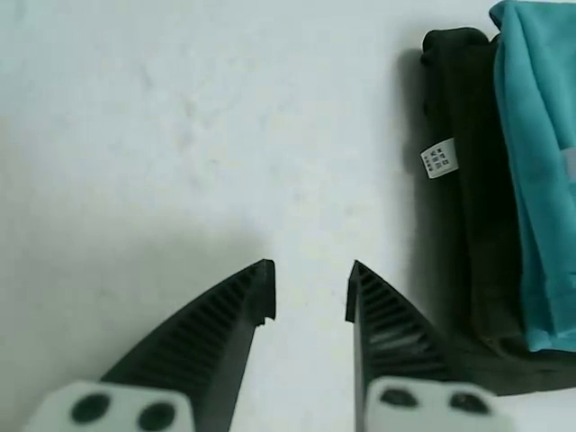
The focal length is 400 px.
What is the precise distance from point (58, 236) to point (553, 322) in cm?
17.4

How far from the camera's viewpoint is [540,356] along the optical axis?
0.16m

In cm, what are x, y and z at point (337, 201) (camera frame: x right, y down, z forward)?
(1.8, -0.7, 17.9)

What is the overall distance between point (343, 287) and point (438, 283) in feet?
0.15

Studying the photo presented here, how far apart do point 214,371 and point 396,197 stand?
127mm

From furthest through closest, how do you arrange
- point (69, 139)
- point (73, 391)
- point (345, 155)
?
1. point (345, 155)
2. point (69, 139)
3. point (73, 391)

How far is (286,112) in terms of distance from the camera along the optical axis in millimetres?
187

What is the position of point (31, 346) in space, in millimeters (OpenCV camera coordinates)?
(-86, 42, 132)

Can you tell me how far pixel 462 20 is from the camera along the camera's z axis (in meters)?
0.24

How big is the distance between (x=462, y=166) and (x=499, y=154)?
0.01 m

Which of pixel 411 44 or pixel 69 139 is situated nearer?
pixel 69 139

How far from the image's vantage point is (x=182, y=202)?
161 mm

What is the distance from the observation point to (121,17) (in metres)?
0.18

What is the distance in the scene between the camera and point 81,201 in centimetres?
15.1

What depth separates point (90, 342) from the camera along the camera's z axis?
0.14 metres

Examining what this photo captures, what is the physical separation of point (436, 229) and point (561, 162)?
5.8cm

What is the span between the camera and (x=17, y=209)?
14.4 centimetres

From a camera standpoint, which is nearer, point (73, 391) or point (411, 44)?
point (73, 391)

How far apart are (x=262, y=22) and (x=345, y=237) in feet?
0.37

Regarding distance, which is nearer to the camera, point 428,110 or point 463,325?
point 463,325

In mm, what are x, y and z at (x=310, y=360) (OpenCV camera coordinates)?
(5, 55, 154)

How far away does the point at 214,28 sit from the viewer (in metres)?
0.19

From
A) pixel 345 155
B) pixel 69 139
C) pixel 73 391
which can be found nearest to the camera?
pixel 73 391
